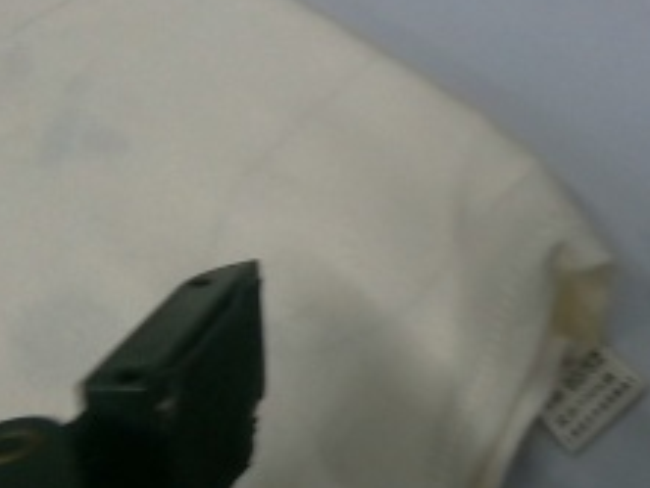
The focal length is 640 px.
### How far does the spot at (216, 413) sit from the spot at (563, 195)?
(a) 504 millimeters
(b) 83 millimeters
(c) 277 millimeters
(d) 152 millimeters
b

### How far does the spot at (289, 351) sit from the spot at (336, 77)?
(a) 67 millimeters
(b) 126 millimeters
a

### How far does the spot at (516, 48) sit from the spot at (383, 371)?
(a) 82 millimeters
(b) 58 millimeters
a

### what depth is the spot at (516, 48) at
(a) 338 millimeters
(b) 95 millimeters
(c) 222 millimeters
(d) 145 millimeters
d

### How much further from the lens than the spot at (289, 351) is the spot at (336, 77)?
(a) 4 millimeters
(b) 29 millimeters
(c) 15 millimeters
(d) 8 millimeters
b

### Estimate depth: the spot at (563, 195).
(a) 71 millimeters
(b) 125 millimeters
b

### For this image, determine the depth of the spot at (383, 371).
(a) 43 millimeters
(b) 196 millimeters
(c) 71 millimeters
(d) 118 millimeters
d

